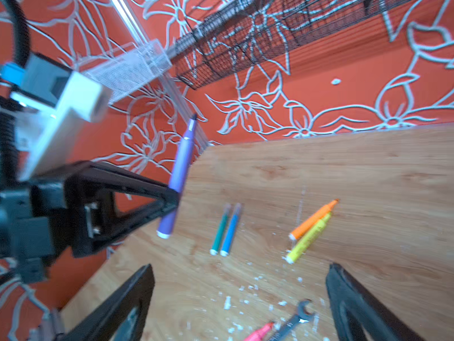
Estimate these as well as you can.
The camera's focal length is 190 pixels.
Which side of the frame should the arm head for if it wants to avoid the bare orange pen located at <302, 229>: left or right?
left
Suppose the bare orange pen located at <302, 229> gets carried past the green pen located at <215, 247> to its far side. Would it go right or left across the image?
left
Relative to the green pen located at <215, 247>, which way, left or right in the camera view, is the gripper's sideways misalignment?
right
